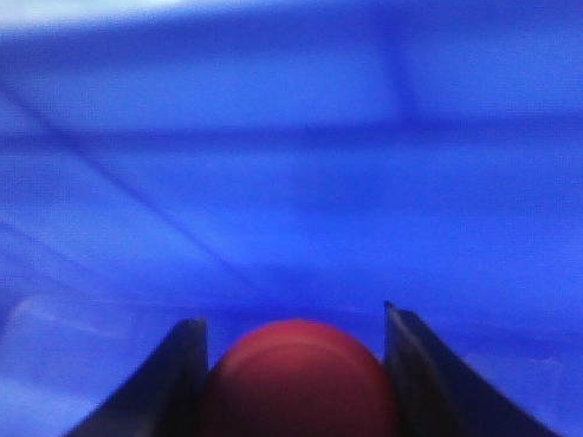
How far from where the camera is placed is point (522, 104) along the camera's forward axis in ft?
0.30

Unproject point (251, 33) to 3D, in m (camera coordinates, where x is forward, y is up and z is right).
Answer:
(0.087, 0.028, -0.006)

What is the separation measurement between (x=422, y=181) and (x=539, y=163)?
0.02 meters

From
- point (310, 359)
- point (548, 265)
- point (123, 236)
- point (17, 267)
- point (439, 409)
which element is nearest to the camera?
point (439, 409)

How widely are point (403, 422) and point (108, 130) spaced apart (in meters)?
0.08

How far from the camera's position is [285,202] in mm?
138

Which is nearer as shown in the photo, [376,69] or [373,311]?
[376,69]

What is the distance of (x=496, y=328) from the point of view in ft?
0.65

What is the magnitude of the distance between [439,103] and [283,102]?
26mm

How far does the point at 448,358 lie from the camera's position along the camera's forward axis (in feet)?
0.31

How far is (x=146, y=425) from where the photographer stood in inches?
3.06

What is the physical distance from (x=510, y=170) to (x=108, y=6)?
7.7 cm

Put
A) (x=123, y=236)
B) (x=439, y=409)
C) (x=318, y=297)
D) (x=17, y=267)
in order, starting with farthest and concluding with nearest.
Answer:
(x=17, y=267)
(x=318, y=297)
(x=123, y=236)
(x=439, y=409)

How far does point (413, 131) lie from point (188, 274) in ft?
0.40

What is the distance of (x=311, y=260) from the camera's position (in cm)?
17.1

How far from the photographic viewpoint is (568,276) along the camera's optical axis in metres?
0.15

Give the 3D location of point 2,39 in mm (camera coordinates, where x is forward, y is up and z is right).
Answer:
(100, 31, -50)

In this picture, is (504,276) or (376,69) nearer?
(376,69)

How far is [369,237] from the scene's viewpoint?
0.487 feet

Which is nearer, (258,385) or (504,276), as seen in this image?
(258,385)

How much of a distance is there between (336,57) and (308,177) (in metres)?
0.04

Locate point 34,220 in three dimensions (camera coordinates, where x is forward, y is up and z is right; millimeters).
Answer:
(180, 0, -79)

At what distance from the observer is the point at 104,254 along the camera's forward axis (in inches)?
7.90
